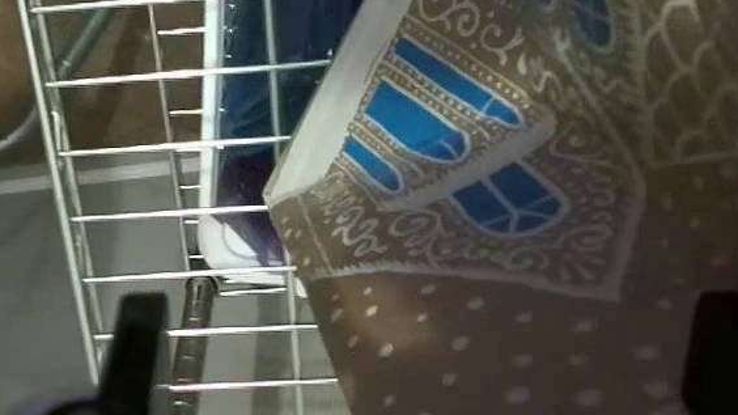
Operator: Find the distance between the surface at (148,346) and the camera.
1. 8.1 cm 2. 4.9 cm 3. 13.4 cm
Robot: 3
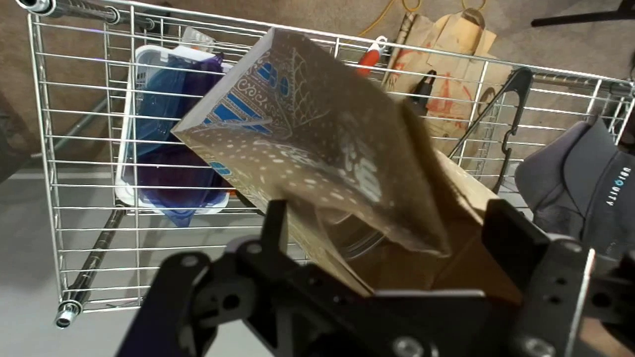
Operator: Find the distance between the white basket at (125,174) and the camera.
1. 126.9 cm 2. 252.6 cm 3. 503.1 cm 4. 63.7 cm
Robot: 4
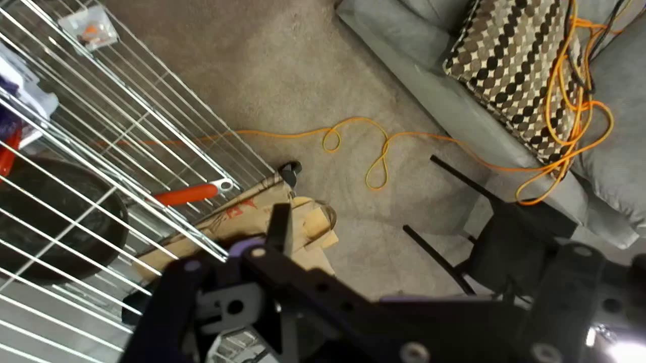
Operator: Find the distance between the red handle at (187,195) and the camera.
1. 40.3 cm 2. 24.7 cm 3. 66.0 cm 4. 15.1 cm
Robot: 3
